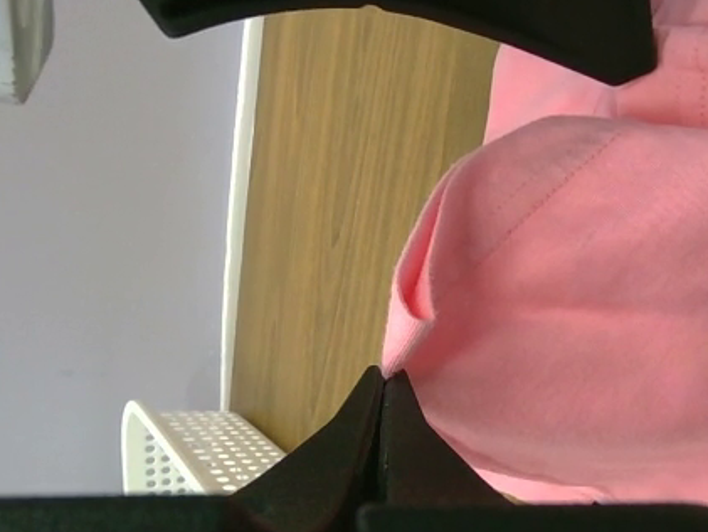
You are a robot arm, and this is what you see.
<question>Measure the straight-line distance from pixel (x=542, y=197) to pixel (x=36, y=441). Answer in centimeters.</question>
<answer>54.8 centimeters</answer>
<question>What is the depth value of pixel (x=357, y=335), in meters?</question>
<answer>0.384 meters</answer>
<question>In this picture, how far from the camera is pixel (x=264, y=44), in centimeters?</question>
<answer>47.2 centimeters</answer>
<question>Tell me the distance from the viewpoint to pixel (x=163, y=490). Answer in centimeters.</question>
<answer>57.9 centimeters</answer>
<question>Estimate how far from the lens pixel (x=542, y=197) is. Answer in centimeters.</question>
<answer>16.3 centimeters</answer>
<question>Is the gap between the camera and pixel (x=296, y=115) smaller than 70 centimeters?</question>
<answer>Yes</answer>
